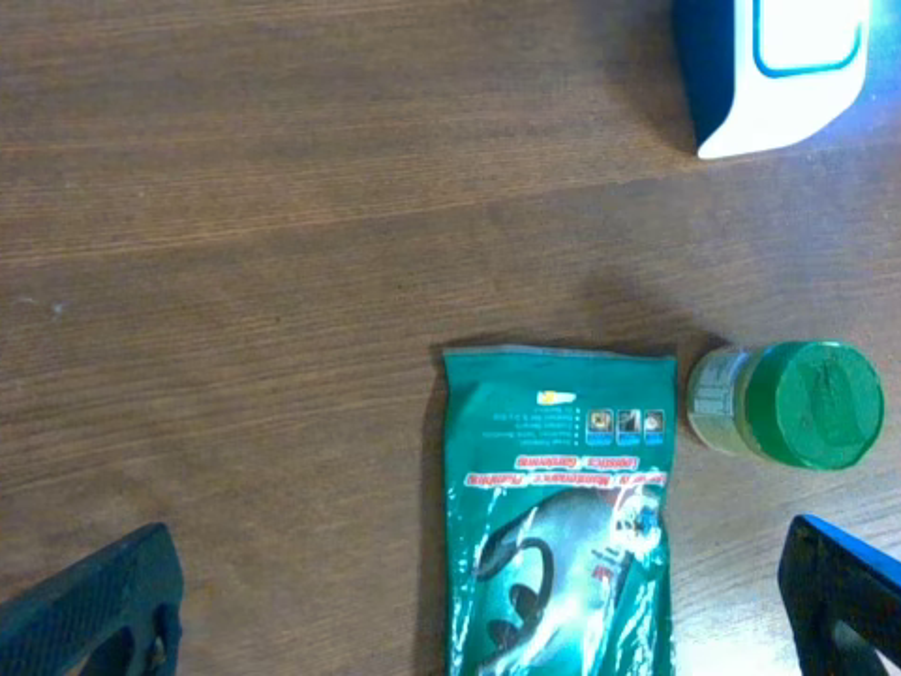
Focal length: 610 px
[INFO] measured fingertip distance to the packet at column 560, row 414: 24.8 centimetres
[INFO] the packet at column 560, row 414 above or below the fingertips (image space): above
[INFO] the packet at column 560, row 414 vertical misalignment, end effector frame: down by 11.5 centimetres
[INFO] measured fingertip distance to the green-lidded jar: 25.3 centimetres
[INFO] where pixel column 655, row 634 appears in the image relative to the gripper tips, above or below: below
